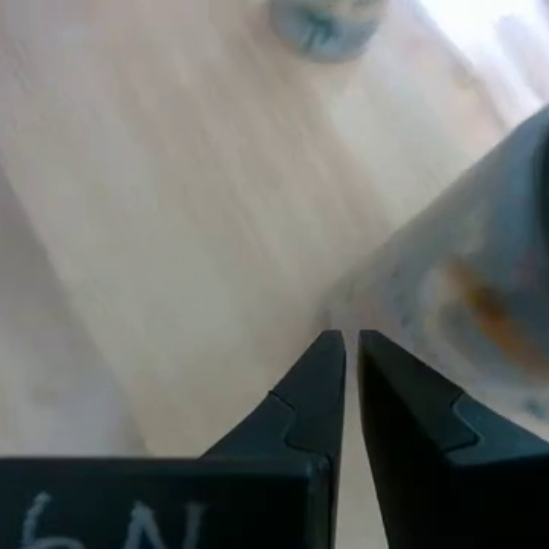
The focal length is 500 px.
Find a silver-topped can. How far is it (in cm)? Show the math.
Pixel: (327, 28)
Edge pixels: (276, 30), (374, 30)
Size in the image = 374 - 276 = 98 px
Actual size ≈ 4.8 cm
Distance = focal length × actual size / size in the image = 500 × 4.8 / 98 = 24.5 cm
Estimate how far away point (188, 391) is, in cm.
20.5
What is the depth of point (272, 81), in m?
0.245
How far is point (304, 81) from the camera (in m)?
0.248
